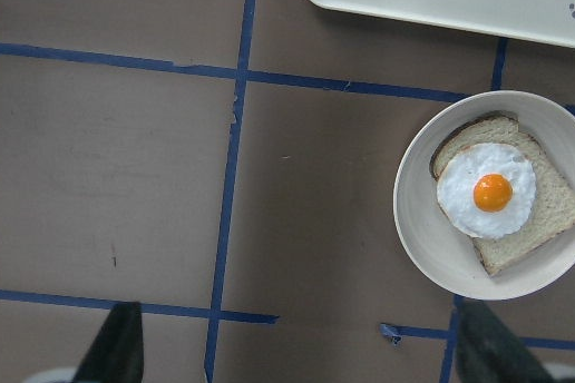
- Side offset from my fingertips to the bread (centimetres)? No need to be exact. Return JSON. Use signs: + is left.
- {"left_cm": -27}
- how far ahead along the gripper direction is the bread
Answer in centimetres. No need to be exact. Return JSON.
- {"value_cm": 32}
